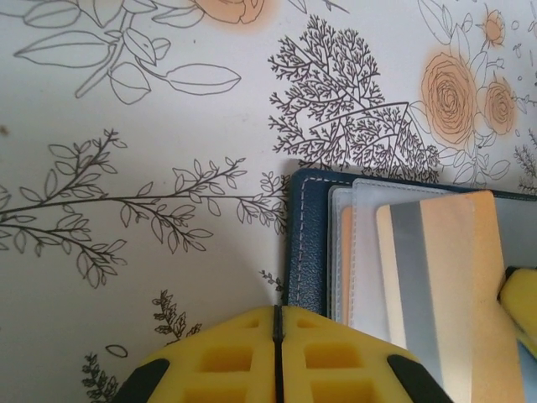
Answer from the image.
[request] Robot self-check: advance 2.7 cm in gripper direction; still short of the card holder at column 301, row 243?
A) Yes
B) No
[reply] B
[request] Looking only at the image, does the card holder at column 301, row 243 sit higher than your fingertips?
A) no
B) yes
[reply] B
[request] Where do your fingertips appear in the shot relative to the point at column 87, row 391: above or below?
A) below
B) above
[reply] B
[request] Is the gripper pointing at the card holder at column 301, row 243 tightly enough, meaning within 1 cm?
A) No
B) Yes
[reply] A
